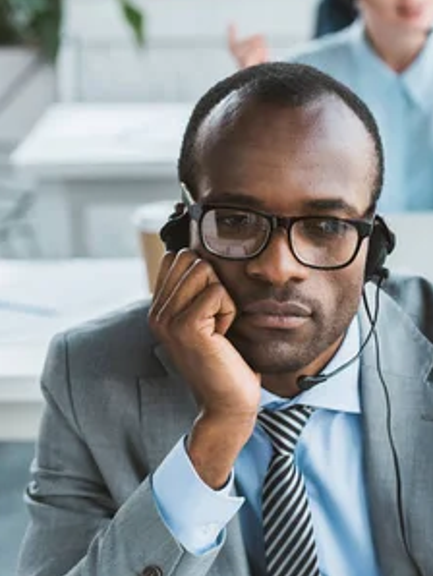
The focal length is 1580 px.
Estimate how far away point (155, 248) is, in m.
2.19
